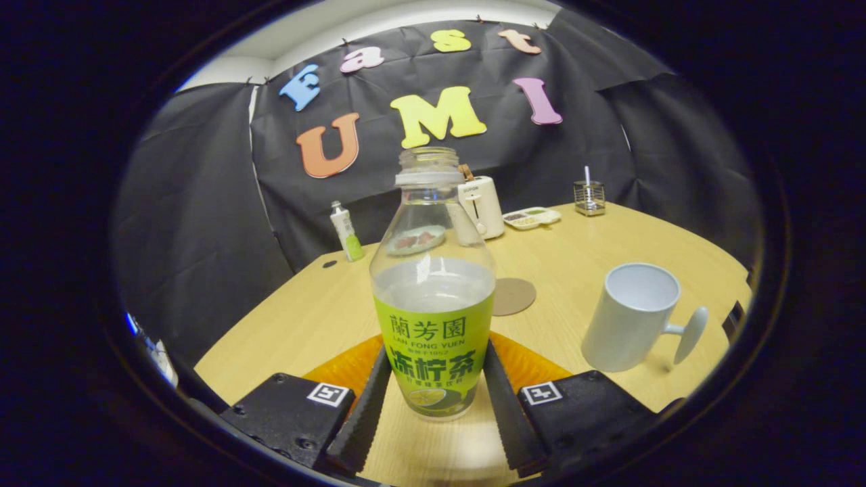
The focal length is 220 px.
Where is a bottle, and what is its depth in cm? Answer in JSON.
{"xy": [431, 266], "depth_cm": 9.0}
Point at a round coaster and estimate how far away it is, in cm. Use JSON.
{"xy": [515, 289], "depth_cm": 29.2}
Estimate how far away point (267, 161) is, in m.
0.706
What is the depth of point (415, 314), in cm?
8.7
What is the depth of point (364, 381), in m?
0.081
